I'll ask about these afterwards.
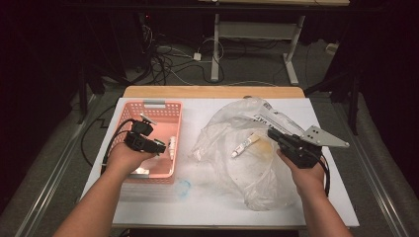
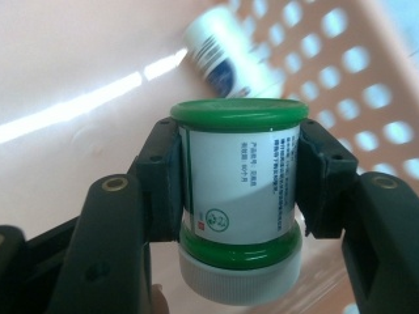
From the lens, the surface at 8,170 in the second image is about 14.1 centimeters away.
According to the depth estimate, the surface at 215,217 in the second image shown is 8.6 centimeters from the camera.
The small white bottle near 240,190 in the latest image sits 8.1 centimeters from the camera.
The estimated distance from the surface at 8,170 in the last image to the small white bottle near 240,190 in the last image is 12.2 centimeters.
